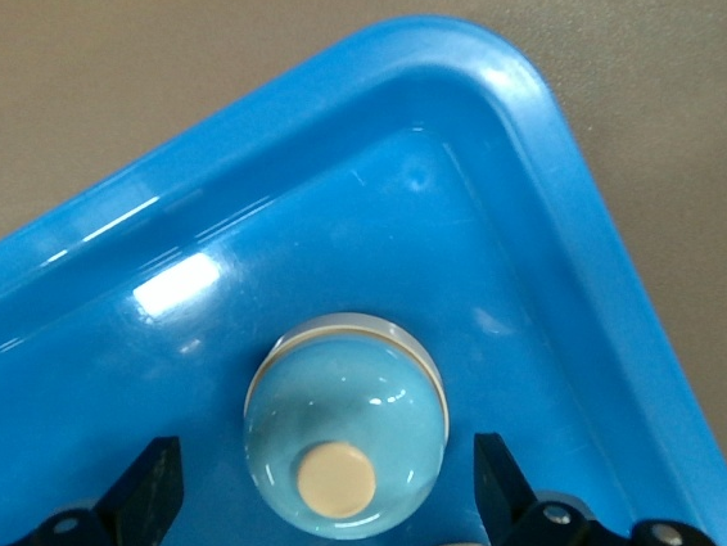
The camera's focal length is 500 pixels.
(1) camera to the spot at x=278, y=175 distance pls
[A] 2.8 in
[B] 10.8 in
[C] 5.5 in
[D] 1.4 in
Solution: [C] 5.5 in
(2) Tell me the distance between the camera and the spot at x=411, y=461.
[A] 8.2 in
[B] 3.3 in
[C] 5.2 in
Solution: [C] 5.2 in
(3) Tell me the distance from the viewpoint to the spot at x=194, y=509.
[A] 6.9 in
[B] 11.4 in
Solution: [A] 6.9 in
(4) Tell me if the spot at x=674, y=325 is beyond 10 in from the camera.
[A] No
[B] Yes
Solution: [A] No
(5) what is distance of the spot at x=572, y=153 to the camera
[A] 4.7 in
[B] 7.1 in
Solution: [A] 4.7 in
